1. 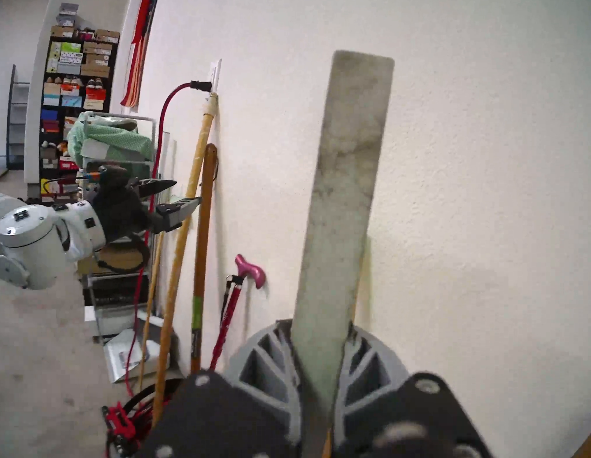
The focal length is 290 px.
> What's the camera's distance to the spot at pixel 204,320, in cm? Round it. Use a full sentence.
Along the camera's viewing axis, the spot at pixel 204,320 is 92 centimeters out.
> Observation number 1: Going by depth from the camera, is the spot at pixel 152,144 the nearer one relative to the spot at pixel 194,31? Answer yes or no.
no
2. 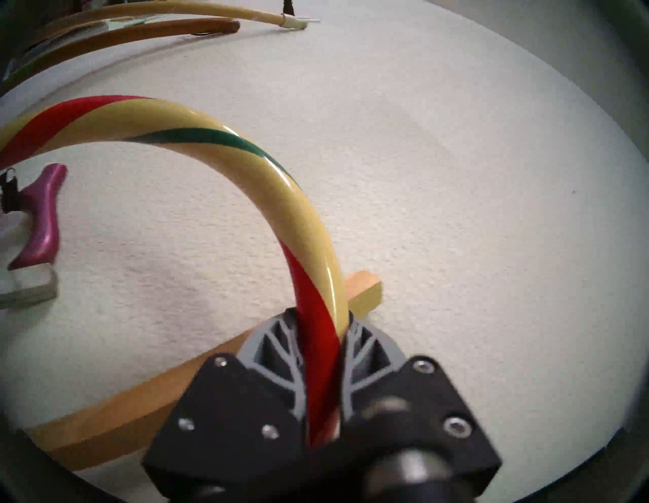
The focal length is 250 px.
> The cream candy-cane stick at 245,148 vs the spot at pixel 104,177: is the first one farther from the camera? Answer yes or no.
no
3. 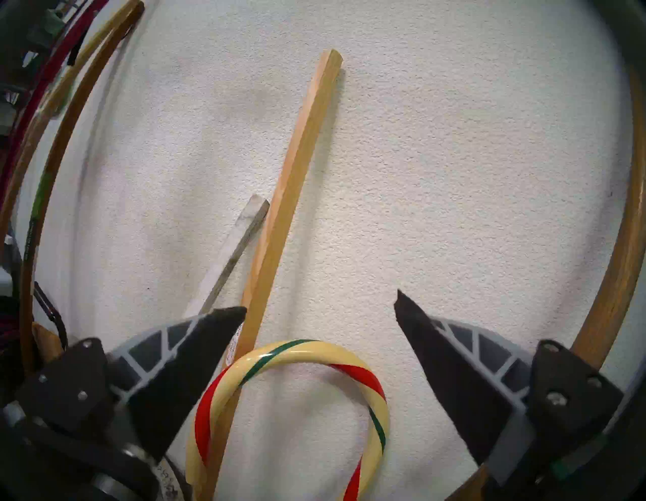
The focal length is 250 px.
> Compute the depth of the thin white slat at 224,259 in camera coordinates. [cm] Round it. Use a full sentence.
The camera is separated from the thin white slat at 224,259 by 26 centimeters.
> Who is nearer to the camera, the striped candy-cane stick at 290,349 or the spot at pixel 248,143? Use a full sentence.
Between the striped candy-cane stick at 290,349 and the spot at pixel 248,143, the lens is nearest to the striped candy-cane stick at 290,349.
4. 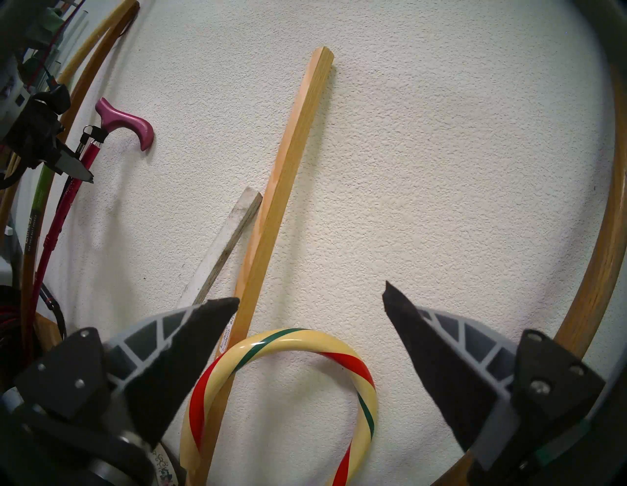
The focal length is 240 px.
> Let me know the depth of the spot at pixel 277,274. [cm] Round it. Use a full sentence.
The depth of the spot at pixel 277,274 is 29 centimeters.
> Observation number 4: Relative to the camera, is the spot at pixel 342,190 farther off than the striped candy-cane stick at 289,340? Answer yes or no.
yes
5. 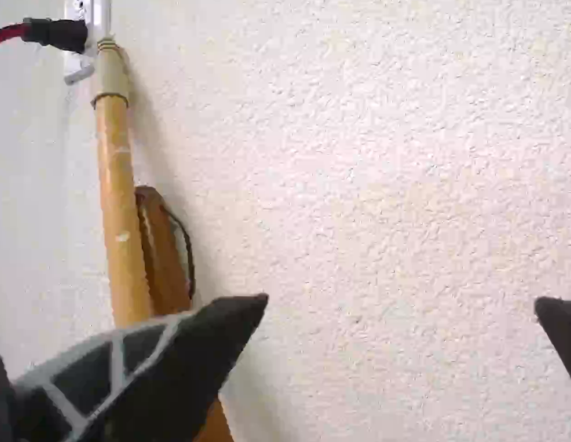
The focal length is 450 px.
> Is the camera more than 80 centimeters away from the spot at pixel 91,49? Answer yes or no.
no
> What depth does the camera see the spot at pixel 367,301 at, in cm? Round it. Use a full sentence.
Relative to the camera, the spot at pixel 367,301 sits at a depth of 29 centimeters.
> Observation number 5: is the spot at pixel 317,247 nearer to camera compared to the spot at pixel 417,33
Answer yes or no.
no
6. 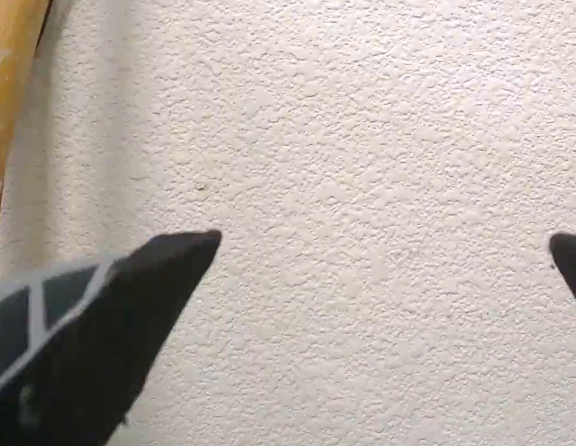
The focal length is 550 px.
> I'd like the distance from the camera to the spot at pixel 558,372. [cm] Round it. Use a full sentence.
The range from the camera to the spot at pixel 558,372 is 26 centimeters.
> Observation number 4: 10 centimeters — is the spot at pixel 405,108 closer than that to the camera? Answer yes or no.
no
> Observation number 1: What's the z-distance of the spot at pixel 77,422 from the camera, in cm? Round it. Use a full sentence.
The spot at pixel 77,422 appears at a camera distance of 88 centimeters.
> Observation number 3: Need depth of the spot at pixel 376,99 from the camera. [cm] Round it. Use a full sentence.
Along the camera's viewing axis, the spot at pixel 376,99 is 26 centimeters out.
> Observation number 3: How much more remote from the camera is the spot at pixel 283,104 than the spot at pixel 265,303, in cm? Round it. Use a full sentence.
The front-to-back separation from the spot at pixel 265,303 back to the spot at pixel 283,104 is 4 centimeters.
